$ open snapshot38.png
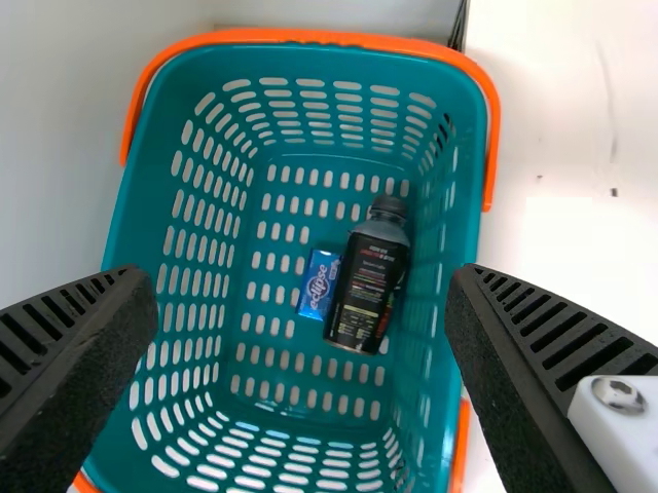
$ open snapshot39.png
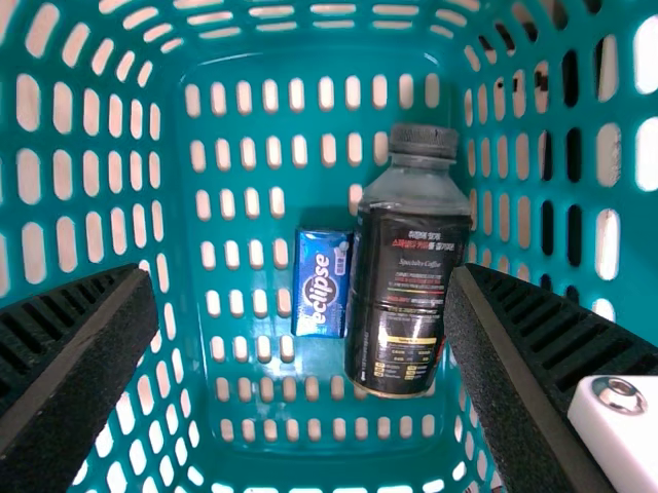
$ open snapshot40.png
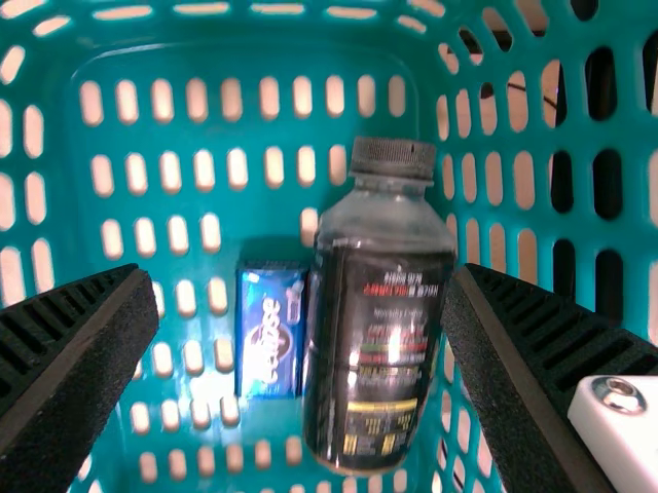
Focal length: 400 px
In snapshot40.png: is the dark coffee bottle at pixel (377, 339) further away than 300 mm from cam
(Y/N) N
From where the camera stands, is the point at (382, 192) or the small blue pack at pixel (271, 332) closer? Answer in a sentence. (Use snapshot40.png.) The closer one is the point at (382, 192).
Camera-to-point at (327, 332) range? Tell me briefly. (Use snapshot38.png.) Around 408 mm.
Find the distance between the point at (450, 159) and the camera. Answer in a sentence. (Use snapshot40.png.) It's roughly 206 mm from the lens.
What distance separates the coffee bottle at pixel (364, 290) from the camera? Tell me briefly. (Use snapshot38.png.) Depth: 398 mm.
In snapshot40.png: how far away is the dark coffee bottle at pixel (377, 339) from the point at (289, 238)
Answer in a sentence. The distance is about 84 mm.
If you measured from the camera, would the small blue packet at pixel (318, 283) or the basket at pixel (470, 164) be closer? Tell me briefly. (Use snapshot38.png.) The basket, by the look of it.
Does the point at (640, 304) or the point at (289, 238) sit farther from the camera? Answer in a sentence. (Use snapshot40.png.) The more distant is the point at (289, 238).
